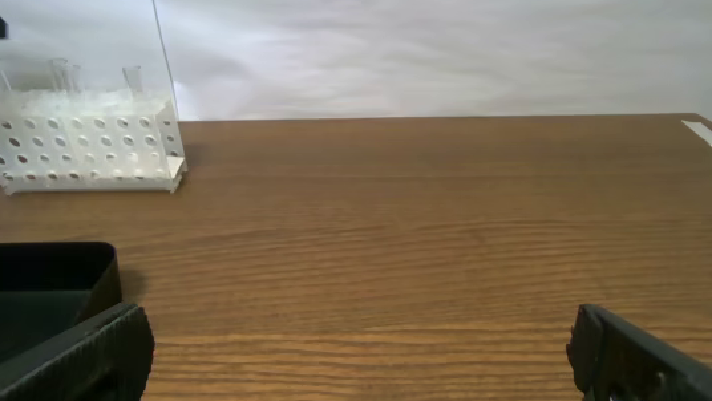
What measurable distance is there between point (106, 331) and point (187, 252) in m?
0.317

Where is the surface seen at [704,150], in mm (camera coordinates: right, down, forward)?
(453, -65, 557)

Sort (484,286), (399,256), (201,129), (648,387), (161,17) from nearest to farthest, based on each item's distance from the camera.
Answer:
1. (648,387)
2. (484,286)
3. (399,256)
4. (161,17)
5. (201,129)

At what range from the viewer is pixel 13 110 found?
0.423 m

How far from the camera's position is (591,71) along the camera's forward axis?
0.610 m

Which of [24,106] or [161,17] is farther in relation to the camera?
[161,17]

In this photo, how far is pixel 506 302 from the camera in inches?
13.32

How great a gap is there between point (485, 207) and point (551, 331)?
0.519 ft

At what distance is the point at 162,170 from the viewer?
17.97 inches

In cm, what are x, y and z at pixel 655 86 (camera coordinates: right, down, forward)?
(43.9, -16.7, 62.8)

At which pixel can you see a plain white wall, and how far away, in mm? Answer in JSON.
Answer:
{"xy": [469, 33], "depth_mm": 576}

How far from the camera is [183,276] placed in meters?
0.360

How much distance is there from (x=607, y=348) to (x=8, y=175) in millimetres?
555

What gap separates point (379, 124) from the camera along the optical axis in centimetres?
61.9

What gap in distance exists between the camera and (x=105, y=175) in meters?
0.458

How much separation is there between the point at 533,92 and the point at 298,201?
392 millimetres

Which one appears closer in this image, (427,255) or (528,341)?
(528,341)

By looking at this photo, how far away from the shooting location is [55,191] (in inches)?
18.42
